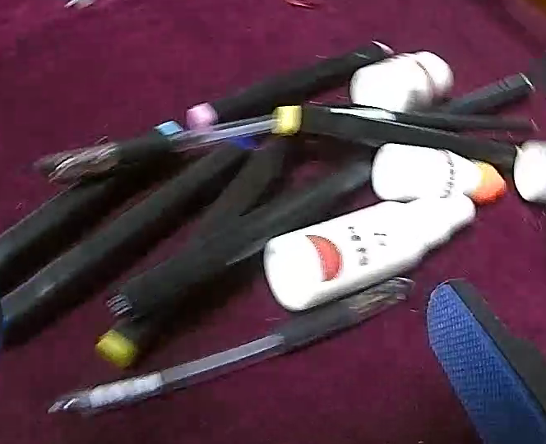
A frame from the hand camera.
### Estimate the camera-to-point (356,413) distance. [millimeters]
175

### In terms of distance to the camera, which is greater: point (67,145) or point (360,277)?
point (67,145)

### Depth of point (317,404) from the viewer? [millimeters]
175

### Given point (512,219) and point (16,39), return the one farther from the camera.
point (16,39)

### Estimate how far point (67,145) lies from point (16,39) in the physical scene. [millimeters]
117

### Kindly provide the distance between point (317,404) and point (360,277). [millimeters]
51

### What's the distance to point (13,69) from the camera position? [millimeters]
270

